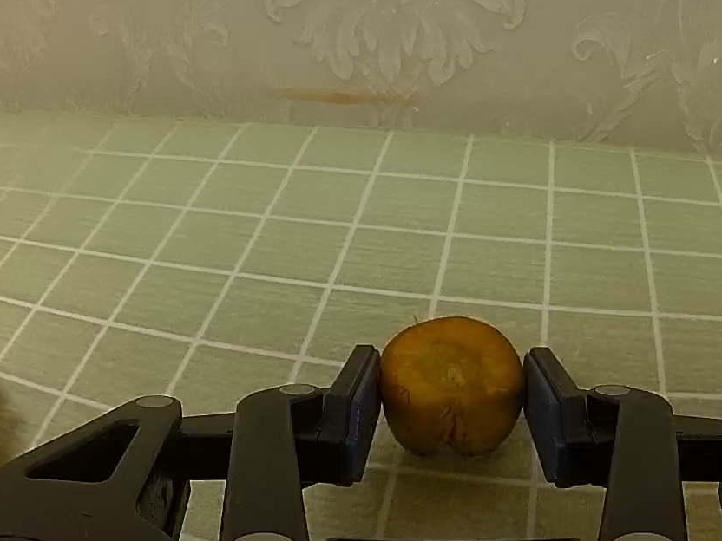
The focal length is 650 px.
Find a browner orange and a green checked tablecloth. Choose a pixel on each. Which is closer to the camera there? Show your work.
Browner orange: pixel (452, 386), depth ≈ 13.4 cm
Green checked tablecloth: pixel (368, 215), depth ≈ 26.1 cm
Depths: 13.4 < 26.1
Answer: browner orange
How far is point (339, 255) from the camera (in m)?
0.24
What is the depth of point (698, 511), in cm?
14.1
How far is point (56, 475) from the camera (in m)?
0.07
